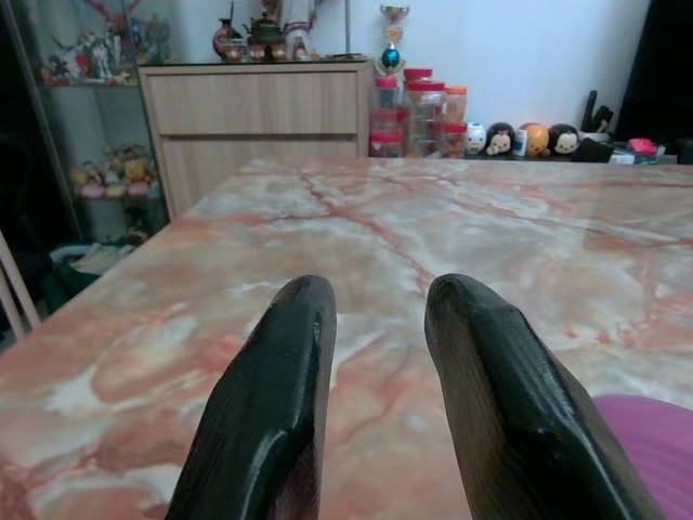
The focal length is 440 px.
Depth-wise, the surface at (481, 291) or the surface at (367, 129): which comes first?
The surface at (481, 291)

I want to know how far the surface at (471, 232) is from the camera. Round it.
53 cm

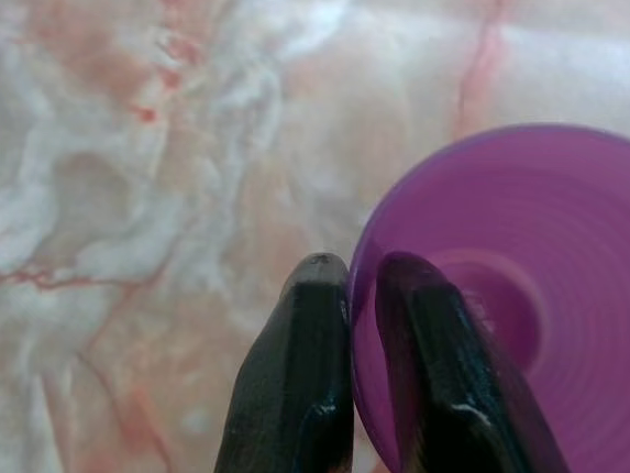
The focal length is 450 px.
Depth-wise, the surface at (424, 266) or the surface at (108, 460): which comes first?
The surface at (424, 266)

I want to know how far the surface at (302, 284) is from the camera. Round it.
8 cm

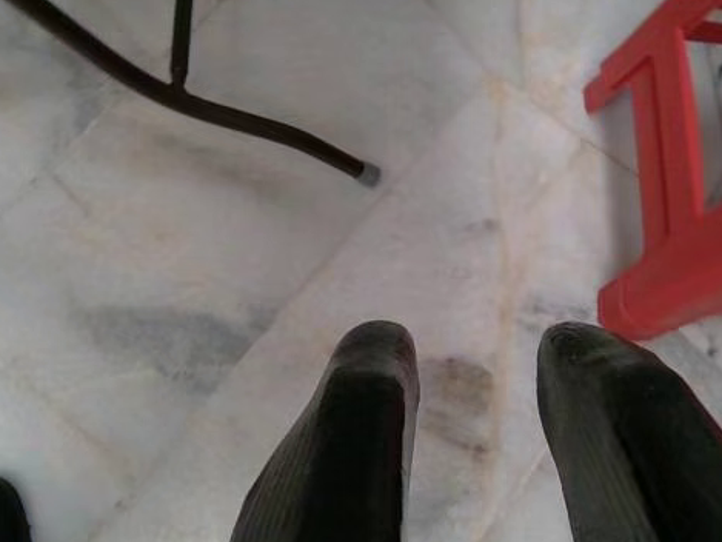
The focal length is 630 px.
Depth-wise, the surface at (710, 257) or the surface at (611, 125): which comes first?
The surface at (710, 257)

I want to know how far the surface at (613, 68) is from the camera. Round it.
74 cm

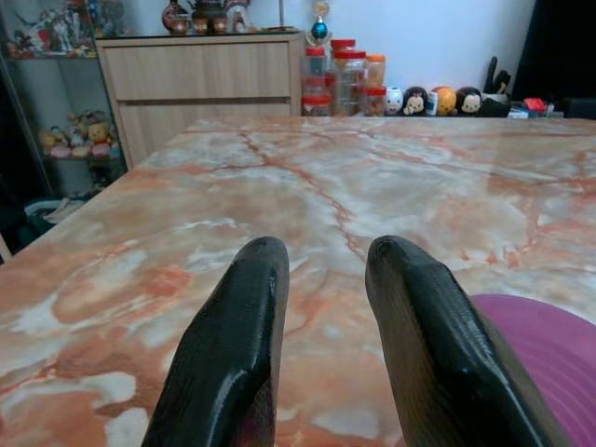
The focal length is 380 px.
Depth-wise, the surface at (370, 60) or the surface at (324, 132): which comes first?
The surface at (324, 132)

I want to know how far the surface at (304, 319) is from the camera. Round it.
28 cm

